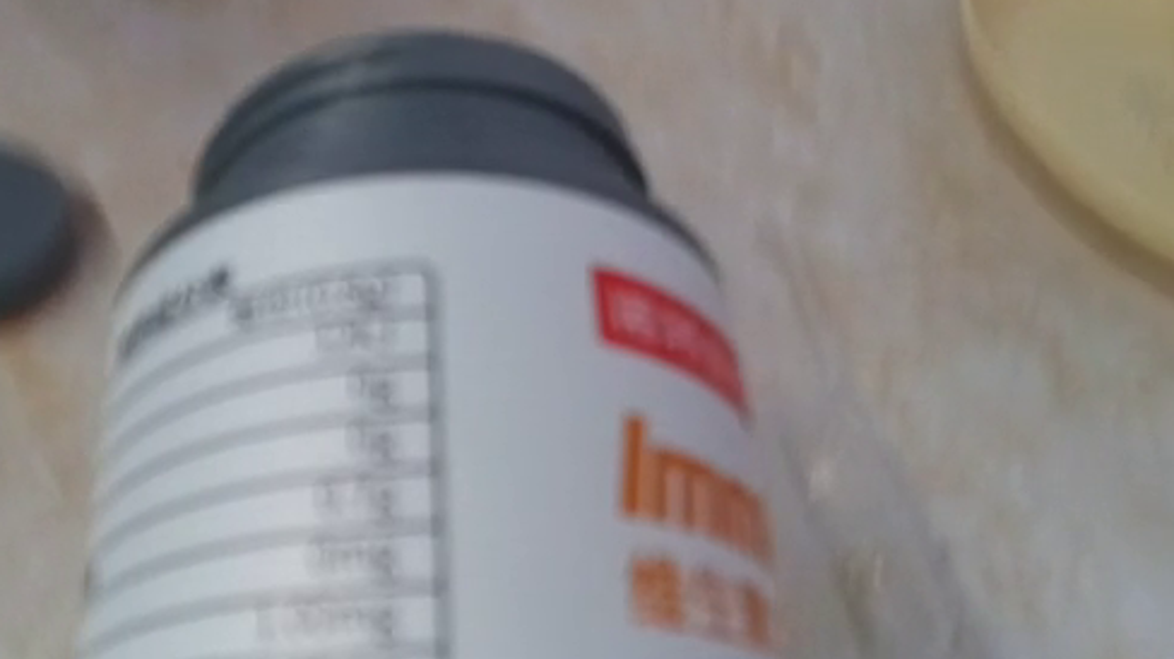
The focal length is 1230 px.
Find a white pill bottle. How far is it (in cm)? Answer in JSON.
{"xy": [427, 491], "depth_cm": 6.7}
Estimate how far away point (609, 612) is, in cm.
6.5
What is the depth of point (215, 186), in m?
0.089
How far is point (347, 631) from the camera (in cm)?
6.3
